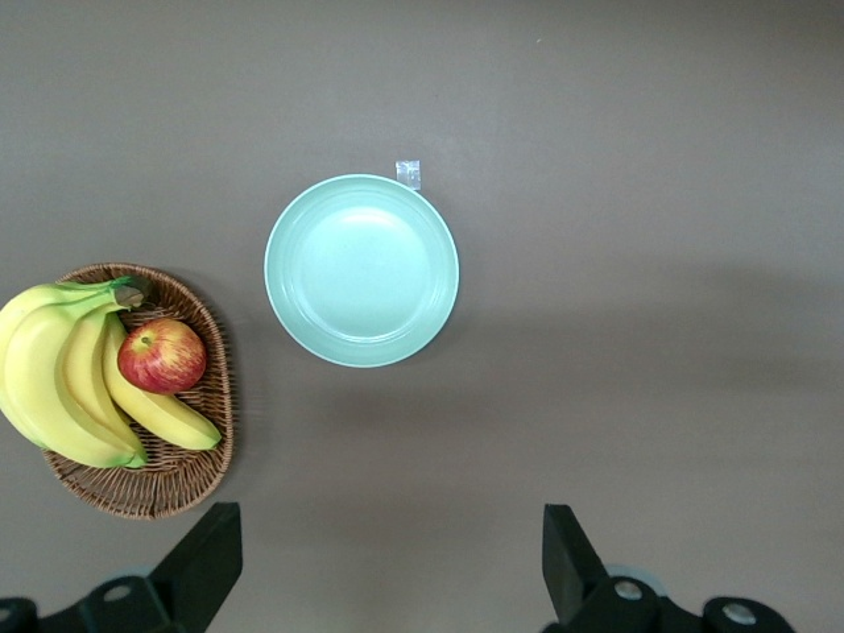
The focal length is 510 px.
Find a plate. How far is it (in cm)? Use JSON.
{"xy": [361, 269], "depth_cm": 54.3}
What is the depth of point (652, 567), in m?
0.62
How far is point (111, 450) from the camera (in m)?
0.49
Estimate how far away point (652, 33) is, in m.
0.52
